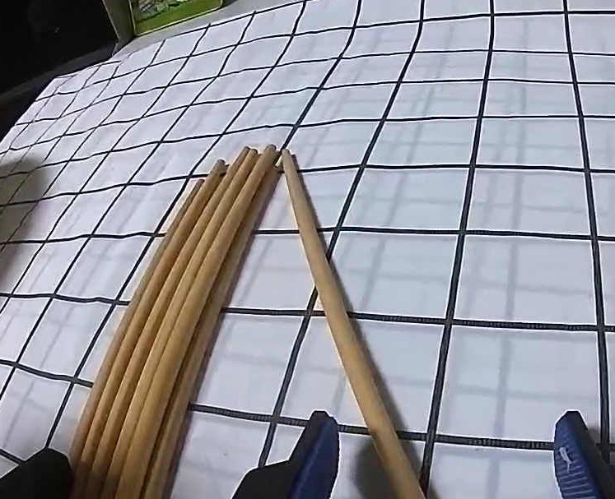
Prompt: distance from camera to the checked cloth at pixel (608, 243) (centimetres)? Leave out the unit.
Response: 14.9

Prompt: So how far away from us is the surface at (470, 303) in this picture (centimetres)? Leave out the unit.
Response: 15.1

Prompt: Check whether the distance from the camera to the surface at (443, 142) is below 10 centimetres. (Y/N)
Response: N

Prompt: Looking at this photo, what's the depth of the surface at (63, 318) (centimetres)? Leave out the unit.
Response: 21.5

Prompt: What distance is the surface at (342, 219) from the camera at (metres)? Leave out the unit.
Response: 0.197

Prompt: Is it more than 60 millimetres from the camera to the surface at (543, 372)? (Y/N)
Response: Y

